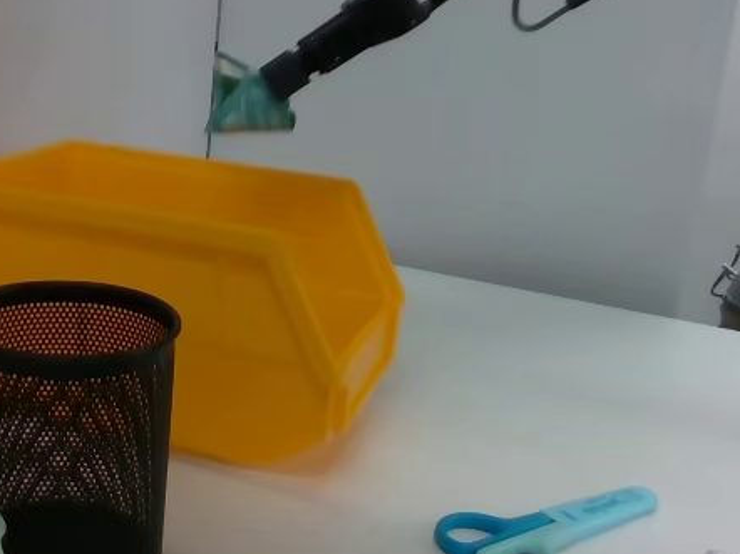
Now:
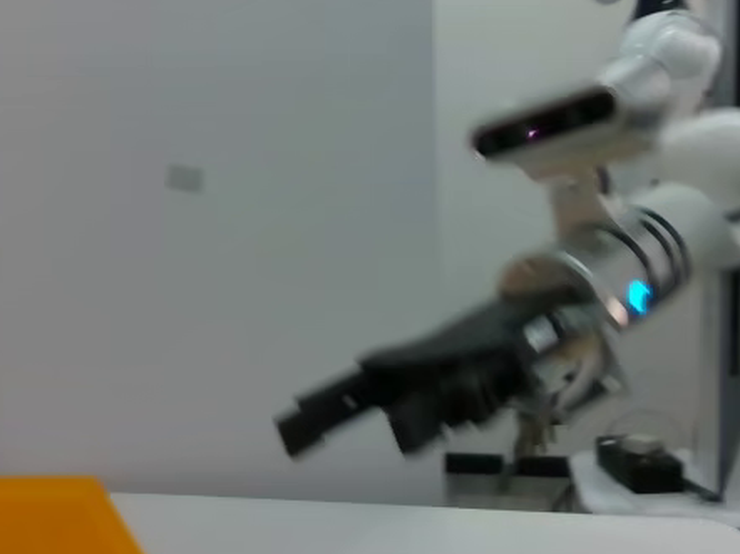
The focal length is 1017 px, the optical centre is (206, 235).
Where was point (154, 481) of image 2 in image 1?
hidden
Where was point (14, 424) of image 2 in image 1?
hidden
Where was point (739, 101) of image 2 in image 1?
out of view
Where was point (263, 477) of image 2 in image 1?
[481, 264]
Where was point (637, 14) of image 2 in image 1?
out of view
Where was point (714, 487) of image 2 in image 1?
out of view
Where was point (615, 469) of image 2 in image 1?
out of view
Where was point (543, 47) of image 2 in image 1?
out of view
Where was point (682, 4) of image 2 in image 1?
out of view
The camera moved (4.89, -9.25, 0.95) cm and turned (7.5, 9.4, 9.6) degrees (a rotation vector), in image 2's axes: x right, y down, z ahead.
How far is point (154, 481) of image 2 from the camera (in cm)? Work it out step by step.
Match in image 1: hidden, so can't triangulate
Depth ≈ 86.0 cm
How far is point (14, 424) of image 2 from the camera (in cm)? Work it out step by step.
Match in image 1: hidden, so can't triangulate
Depth ≈ 88.4 cm
